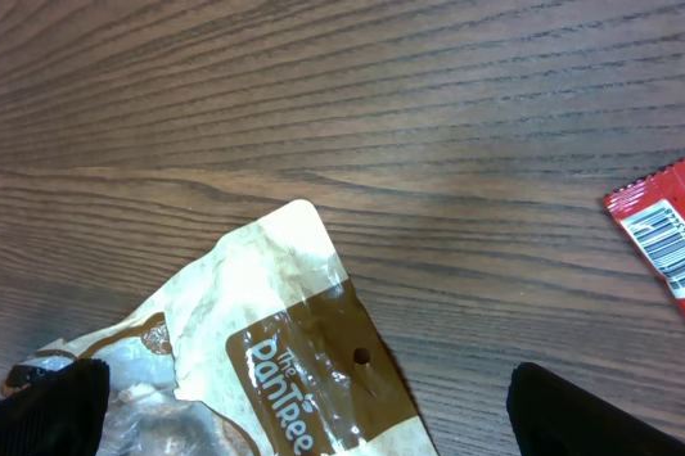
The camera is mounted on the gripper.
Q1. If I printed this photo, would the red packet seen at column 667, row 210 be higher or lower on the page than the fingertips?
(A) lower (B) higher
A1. (B)

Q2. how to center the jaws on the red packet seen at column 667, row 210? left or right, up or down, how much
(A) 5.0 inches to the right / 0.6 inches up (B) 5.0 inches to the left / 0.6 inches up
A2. (A)

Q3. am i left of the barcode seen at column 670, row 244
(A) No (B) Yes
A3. (B)

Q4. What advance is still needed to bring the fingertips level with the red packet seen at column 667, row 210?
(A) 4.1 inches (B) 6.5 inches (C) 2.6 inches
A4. (C)

